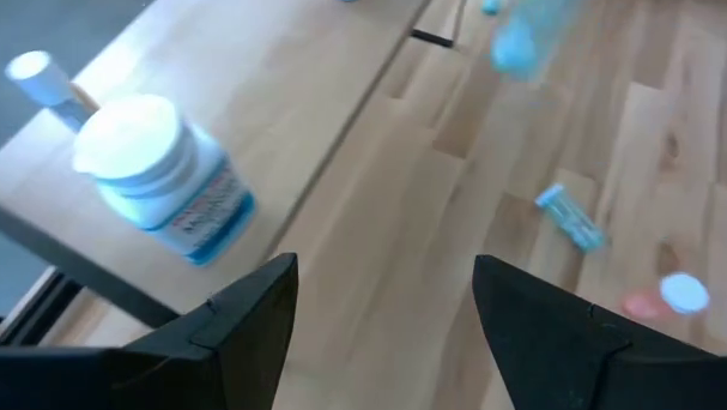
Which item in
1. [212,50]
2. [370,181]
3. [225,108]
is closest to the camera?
[225,108]

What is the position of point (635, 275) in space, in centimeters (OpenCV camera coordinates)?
(24.0, 6.2, 34.3)

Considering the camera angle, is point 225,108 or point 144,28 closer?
point 225,108

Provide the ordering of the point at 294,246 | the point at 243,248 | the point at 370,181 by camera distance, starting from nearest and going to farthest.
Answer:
the point at 243,248
the point at 294,246
the point at 370,181

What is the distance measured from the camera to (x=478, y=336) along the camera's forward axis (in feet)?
1.072

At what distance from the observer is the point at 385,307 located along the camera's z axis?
1.116ft

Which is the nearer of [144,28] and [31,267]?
[144,28]

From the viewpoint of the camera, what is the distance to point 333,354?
0.325 metres

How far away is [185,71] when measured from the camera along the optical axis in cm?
26.9

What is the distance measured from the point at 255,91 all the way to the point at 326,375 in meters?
0.228

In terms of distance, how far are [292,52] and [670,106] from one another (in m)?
0.408

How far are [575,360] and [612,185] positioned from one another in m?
0.381

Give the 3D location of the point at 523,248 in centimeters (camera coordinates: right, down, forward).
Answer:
(14.8, 4.0, 35.8)

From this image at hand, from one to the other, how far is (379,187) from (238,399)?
0.332m

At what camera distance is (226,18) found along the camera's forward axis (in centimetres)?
29.0

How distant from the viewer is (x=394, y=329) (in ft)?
1.089

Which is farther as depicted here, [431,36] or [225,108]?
[431,36]

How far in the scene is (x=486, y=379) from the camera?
31.2 centimetres

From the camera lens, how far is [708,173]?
382 mm

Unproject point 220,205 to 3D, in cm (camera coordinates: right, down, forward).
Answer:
(-6.8, 0.0, 18.3)

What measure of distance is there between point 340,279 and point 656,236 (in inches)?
11.56

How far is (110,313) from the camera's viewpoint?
0.347 metres

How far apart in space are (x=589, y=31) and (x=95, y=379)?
1.890 feet
